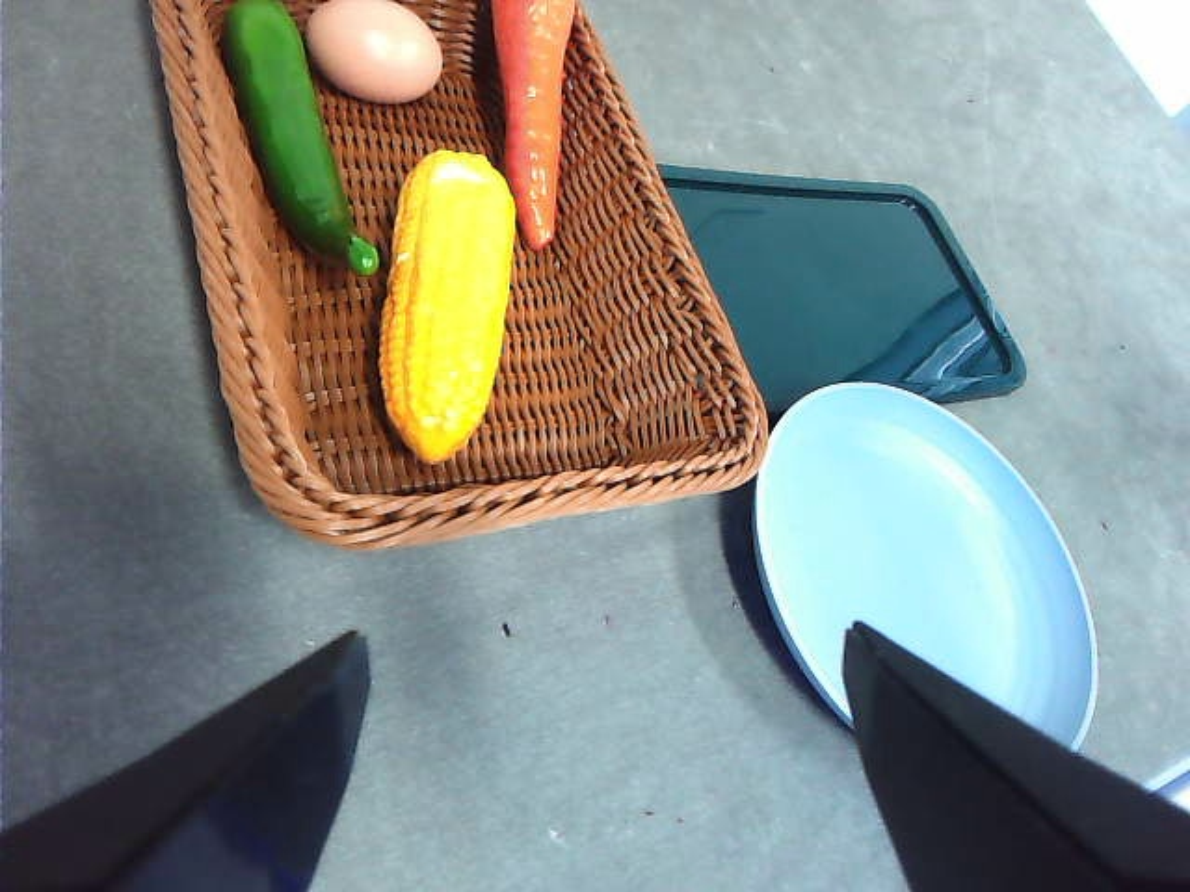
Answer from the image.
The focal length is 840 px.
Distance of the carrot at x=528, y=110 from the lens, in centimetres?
Approx. 38.5 centimetres
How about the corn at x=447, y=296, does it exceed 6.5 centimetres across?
No
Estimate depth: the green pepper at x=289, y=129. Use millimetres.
Approx. 334 millimetres
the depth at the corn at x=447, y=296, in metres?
Approx. 0.308 metres
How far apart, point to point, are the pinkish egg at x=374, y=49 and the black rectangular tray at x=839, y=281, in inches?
Approx. 11.4 inches
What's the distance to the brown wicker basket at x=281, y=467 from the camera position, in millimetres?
Approx. 243 millimetres
